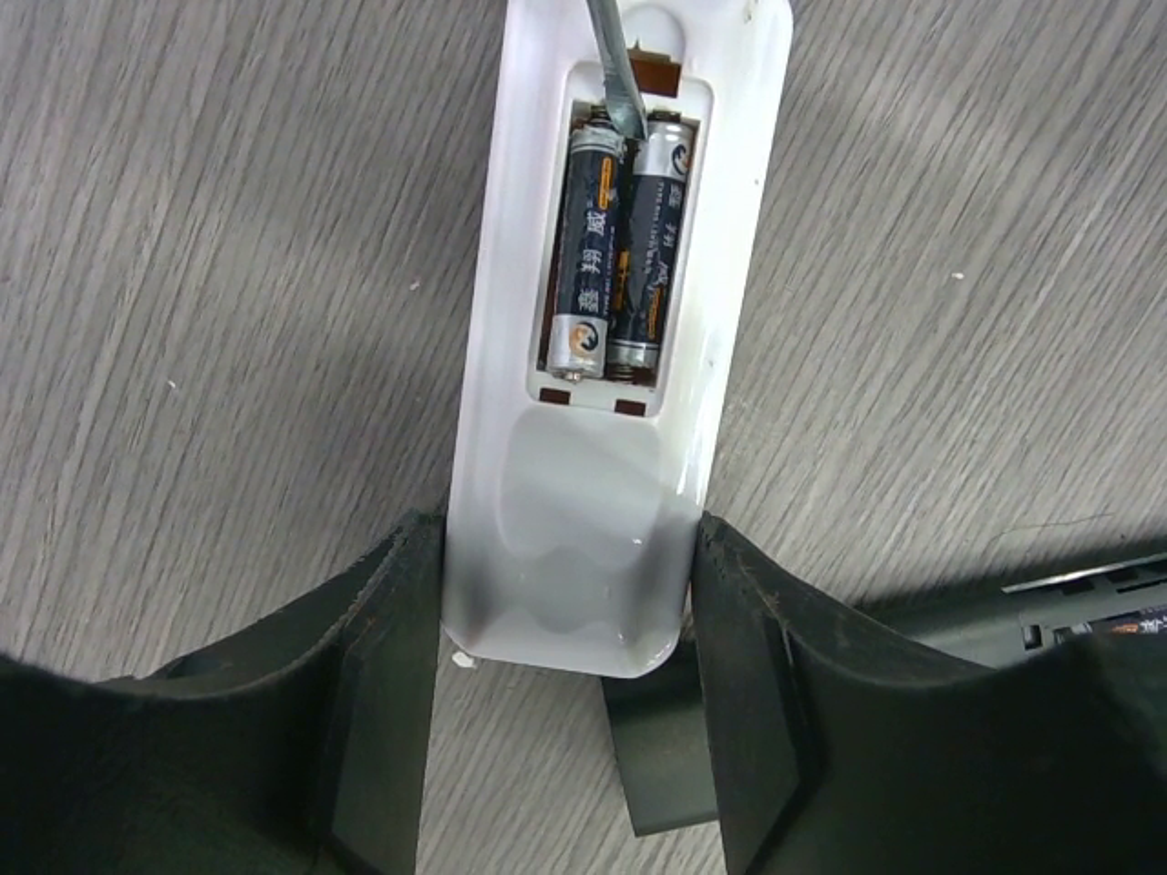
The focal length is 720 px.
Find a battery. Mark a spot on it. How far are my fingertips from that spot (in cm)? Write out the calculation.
Where the fingertips would meet: pixel (569, 529), depth ≈ 14.9 cm
Battery: pixel (589, 210), depth ≈ 12.2 cm
Ahead = object depth - fingertip depth = 12.2 - 14.9 = -2.7 cm
Right of the fingertips ≈ 0.4 cm
Down from the fingertips ≈ -5.8 cm
Distance = √(ahead² + right² + down²) = √((-2.7)² + 0.4² + (-5.8)²) = 6.4 cm
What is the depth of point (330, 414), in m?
0.146
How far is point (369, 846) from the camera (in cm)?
8.9
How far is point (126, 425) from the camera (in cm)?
14.5
